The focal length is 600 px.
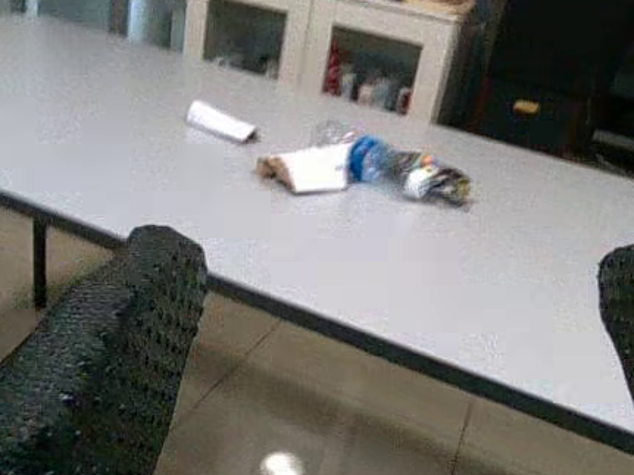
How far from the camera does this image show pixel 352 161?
66.1cm

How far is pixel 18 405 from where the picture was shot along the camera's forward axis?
0.061 meters

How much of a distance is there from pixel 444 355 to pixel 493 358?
1.39 inches

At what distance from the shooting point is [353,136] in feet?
2.237

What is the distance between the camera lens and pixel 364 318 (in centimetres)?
41.0

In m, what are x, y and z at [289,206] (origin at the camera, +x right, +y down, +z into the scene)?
(-0.026, -0.030, 0.570)

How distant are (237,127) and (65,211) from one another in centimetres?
28.8

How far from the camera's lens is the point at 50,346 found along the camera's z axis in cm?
6.7

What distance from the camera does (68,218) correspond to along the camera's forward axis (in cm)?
47.6

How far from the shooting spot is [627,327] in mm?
93

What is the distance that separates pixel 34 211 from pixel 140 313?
459 millimetres

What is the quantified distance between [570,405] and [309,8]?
1282 mm

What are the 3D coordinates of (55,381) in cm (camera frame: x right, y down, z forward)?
(-2.7, 1.5, 6.4)

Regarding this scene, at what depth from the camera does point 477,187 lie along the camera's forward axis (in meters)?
0.726

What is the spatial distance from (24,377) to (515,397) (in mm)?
352

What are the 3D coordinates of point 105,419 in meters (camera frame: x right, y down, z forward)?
(-0.024, 0.020, 0.069)

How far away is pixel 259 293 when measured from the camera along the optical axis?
422mm

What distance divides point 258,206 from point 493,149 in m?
0.519
